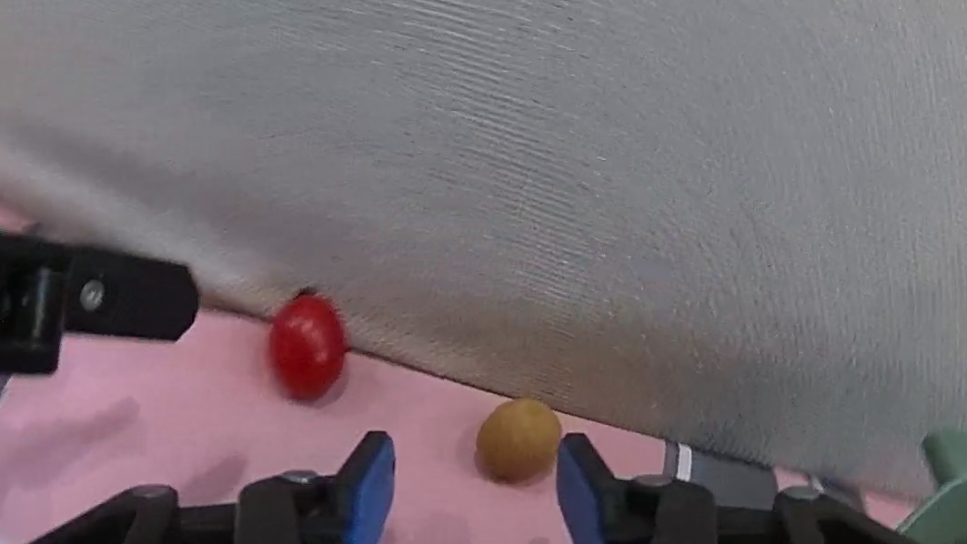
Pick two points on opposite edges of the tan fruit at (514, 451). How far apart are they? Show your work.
Physical span ~ 2.6 cm
Endpoints: (507, 484), (527, 398)
Span in the image = sqrt((527 - 507)**2 + (484 - 398)**2) = 88 px
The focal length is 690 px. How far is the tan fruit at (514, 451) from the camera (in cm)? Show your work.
Distance = focal length * physical span / span in the image = 690 * 2.6 / 88 = 20.4 cm
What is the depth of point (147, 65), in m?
0.223
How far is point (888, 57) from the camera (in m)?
0.175
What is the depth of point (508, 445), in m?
0.192
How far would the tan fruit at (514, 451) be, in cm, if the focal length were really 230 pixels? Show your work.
Distance = focal length * physical span / span in the image = 230 * 2.6 / 88 = 6.8 cm
